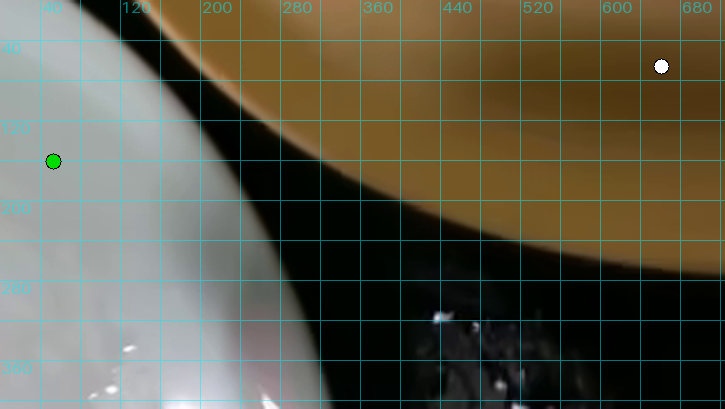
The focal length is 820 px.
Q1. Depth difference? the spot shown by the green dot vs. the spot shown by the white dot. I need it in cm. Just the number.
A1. 2.0

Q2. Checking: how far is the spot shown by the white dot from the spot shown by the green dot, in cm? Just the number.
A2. 9.2

